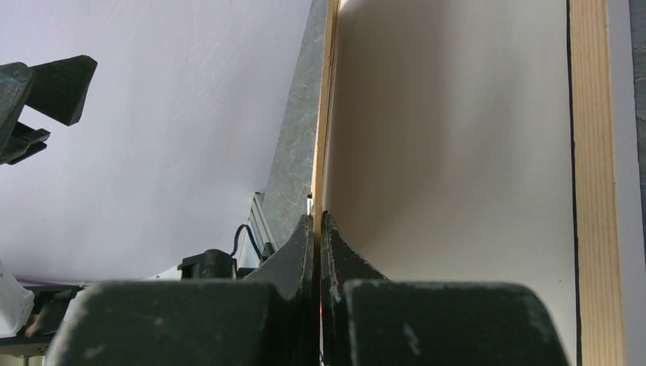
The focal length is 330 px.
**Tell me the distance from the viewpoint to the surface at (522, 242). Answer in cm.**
18.5 cm

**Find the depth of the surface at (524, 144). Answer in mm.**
192 mm

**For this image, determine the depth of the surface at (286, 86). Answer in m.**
0.751 m

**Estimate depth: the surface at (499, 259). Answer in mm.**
196 mm

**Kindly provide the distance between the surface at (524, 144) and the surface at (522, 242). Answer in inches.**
2.2 in

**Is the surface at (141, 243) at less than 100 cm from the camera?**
Yes

